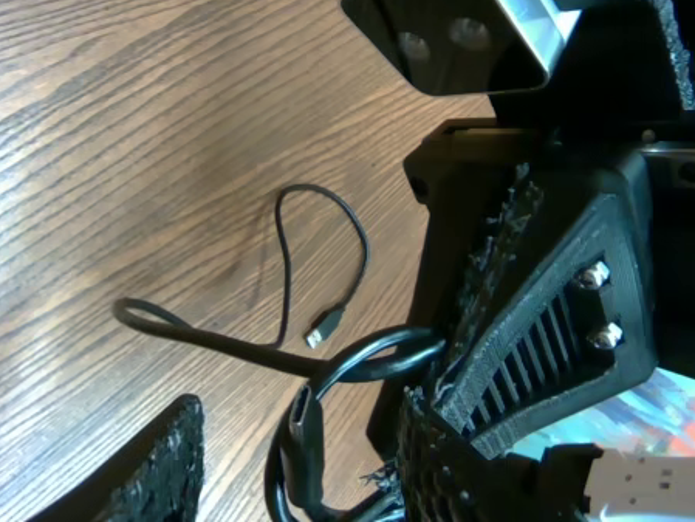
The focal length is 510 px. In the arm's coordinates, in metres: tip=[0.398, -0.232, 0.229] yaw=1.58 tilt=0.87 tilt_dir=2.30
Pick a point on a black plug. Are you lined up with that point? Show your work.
Black plug: at (325, 326)
Where the gripper would land if it went straight down: (14, 325)
Gap right in the picture ≈ 0.233 m
Gap up in the picture ≈ -0.011 m
Picture right, in the arm's axes = (cos(yaw), sin(yaw)) = (cos(1.58), sin(1.58)) = (-0.009, 1.000)
Picture up, in the arm's axes = (-sin(yaw), cos(yaw)) = (-1.000, -0.009)
Move = gap right × picture right + gap up × picture up = 0.233 × (-0.009, 1.000) + (-0.011) × (-1.000, -0.009) = (0.009, 0.233) m
New position = tip + move = (0.398, -0.232) + (0.009, 0.233) = (0.407, 0.001) m
Distance to move = √(0.009² + 0.233²) = 0.233 m
Lined up (within 0.02 m)? 0.233 ≥ 0.02, so no
